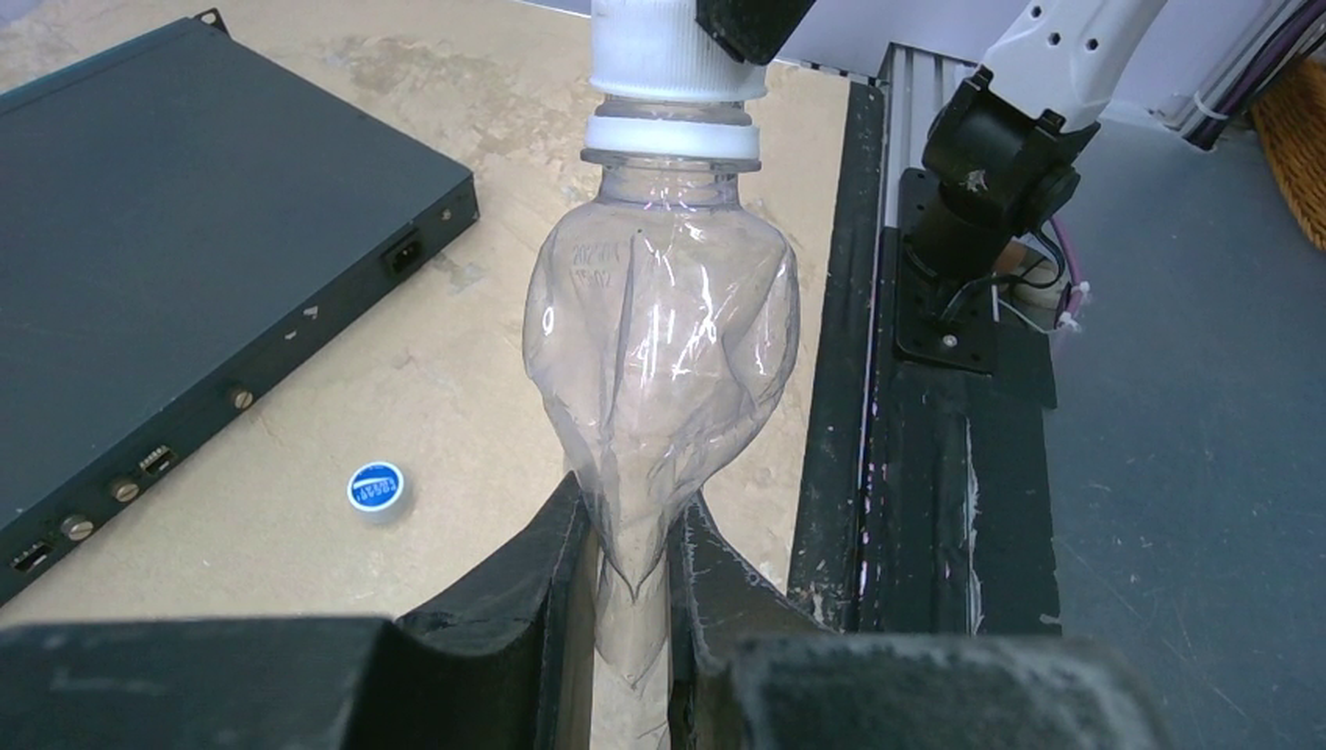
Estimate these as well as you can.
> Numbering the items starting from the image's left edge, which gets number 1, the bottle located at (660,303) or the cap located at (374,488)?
The cap
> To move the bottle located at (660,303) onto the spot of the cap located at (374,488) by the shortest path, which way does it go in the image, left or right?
Left
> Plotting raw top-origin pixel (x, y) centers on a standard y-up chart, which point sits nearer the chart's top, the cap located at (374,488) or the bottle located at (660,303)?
The cap
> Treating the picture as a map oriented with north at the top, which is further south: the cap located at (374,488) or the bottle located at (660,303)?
The cap
